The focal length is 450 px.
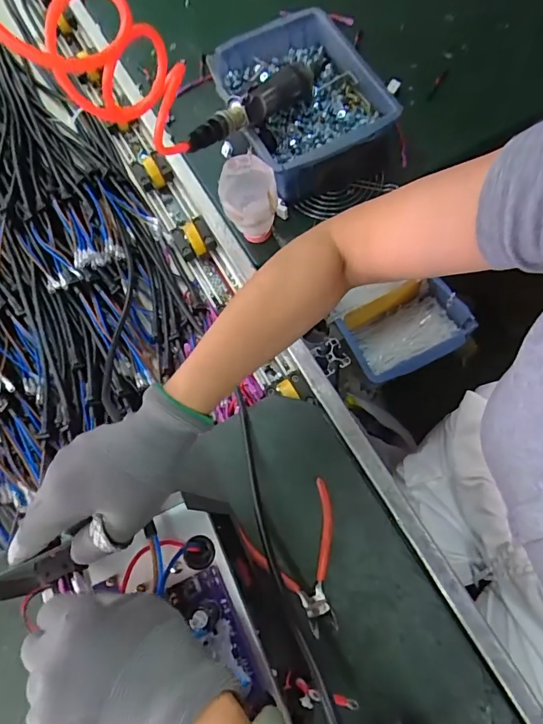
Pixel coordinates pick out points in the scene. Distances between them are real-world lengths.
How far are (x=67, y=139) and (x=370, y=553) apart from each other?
2.707ft

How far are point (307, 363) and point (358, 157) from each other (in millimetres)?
278

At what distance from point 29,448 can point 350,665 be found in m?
0.471

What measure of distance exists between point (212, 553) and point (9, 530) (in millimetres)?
366

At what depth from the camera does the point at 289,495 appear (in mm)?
505

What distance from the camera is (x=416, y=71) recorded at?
0.692 meters

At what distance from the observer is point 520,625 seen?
0.537m

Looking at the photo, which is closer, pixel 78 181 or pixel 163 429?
pixel 163 429

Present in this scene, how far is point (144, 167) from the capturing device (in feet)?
2.379

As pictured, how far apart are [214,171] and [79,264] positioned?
0.798 ft

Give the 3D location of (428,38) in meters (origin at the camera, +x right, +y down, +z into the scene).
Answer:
(0.245, -0.506, 0.720)

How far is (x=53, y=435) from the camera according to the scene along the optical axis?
1.993ft

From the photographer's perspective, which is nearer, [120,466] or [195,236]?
[120,466]

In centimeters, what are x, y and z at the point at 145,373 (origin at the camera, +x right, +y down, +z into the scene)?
(-17.5, 1.6, 63.5)

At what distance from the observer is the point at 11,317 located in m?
0.671

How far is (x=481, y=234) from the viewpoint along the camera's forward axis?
0.280 meters

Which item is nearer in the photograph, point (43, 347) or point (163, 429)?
point (163, 429)

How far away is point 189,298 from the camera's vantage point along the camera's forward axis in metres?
0.666

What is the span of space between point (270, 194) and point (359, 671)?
512 mm

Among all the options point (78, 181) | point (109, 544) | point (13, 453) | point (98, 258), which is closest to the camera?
point (109, 544)

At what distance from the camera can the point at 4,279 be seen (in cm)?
71.0

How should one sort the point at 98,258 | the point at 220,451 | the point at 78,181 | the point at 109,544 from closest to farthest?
the point at 109,544, the point at 220,451, the point at 98,258, the point at 78,181

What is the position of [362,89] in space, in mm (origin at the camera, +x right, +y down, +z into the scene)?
(124, -372, 629)
